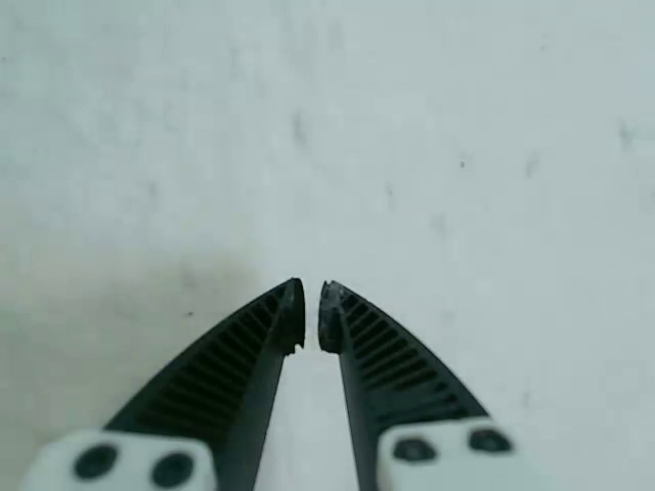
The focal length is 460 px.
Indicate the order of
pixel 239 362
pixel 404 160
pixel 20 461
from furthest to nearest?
pixel 404 160
pixel 20 461
pixel 239 362

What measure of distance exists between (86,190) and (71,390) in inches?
2.21

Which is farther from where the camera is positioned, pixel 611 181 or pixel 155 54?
pixel 611 181

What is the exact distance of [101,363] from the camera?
0.433 feet

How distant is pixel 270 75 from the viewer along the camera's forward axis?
0.161 m

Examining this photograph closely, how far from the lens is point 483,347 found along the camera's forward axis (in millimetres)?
178

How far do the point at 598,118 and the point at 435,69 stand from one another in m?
0.088

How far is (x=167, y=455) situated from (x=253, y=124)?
0.363 feet

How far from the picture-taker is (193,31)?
0.502 feet

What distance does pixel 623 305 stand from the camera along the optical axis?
0.206 meters

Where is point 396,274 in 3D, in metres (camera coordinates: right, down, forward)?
(0.027, 0.013, 0.169)

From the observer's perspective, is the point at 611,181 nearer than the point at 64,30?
No

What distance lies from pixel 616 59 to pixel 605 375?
0.148 metres

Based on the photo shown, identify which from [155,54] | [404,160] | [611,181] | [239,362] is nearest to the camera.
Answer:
[239,362]

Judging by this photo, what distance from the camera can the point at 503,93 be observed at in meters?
0.197

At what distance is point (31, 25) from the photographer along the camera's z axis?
136 millimetres

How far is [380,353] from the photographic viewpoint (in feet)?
0.331

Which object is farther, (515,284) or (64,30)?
(515,284)

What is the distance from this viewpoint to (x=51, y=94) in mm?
136

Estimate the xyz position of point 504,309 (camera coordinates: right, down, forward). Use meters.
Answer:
(0.072, 0.028, 0.184)

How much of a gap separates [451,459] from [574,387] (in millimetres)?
147

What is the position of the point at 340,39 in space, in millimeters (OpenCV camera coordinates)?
(7, -73, 172)

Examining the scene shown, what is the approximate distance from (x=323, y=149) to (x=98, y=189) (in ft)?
0.242
